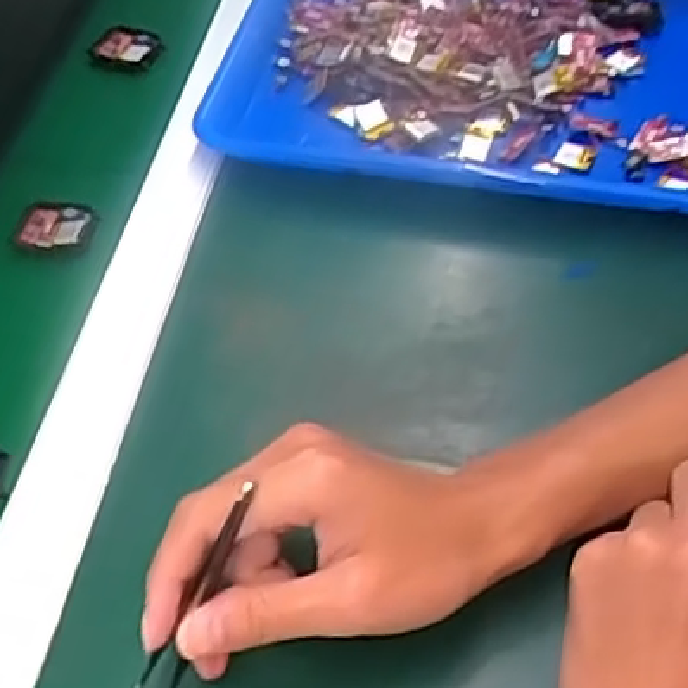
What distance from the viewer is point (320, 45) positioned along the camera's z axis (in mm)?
658

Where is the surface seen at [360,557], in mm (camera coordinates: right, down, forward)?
(6, 77, 370)

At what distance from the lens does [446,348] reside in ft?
1.689

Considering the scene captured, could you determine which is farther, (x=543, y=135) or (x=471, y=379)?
(x=543, y=135)

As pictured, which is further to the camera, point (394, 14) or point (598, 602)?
point (394, 14)

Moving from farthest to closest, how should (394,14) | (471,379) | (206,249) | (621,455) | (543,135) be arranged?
(394,14)
(543,135)
(206,249)
(471,379)
(621,455)

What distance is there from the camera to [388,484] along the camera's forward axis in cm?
38.1

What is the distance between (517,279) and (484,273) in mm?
18

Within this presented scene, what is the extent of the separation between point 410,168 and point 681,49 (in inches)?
8.75

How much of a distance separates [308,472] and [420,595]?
6.3 cm

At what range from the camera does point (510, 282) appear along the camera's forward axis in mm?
548

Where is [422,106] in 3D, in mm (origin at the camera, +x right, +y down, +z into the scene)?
(48, -144, 609)

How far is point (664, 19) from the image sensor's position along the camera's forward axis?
67.3cm

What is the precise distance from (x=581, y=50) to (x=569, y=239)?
15.2 centimetres

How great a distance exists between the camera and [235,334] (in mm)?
517

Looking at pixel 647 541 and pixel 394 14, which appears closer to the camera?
pixel 647 541

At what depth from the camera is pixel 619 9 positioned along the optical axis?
2.261 ft

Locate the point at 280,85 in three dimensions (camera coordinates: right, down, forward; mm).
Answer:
(-41, -167, 650)

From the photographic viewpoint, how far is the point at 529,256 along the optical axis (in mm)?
560

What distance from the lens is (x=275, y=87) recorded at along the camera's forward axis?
25.33 inches

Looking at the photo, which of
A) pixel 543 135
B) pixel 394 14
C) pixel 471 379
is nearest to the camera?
pixel 471 379

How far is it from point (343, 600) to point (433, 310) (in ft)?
0.669

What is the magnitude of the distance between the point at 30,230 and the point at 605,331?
12.80 inches
